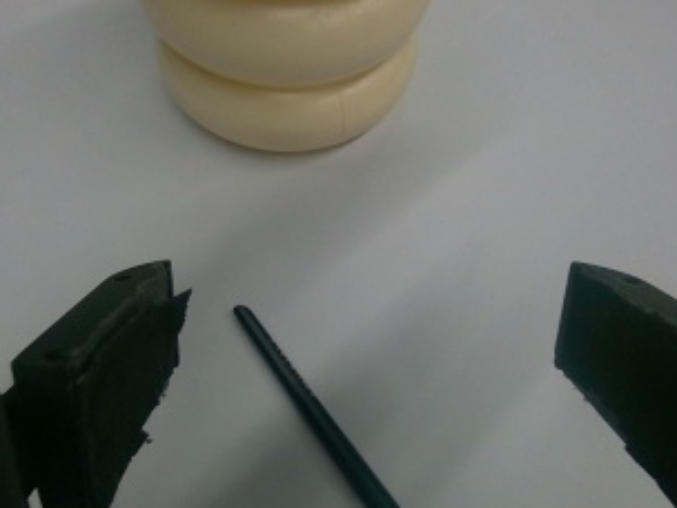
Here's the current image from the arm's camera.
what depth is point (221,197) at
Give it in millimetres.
roughly 181 mm

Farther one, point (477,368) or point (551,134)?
point (551,134)

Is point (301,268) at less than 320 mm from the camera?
yes

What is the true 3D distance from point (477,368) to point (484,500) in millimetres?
roughly 39 mm

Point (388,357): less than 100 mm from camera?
no

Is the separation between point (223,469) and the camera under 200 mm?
yes

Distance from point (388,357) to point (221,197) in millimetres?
roughly 85 mm

